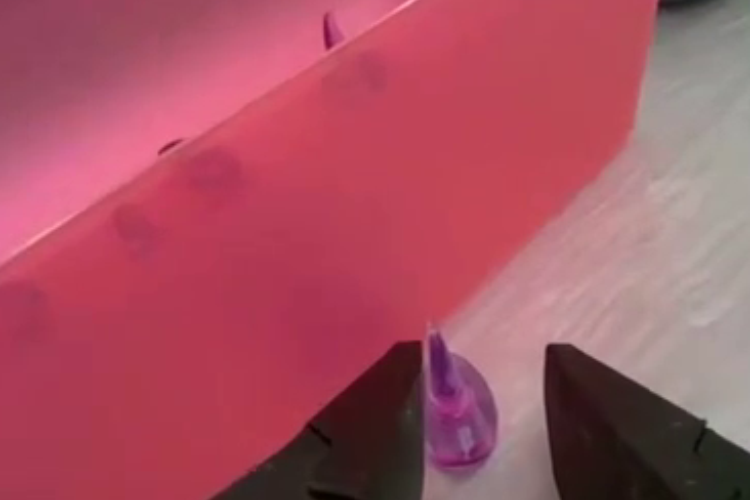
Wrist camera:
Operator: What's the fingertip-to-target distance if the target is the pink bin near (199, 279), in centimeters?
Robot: 5.0 cm
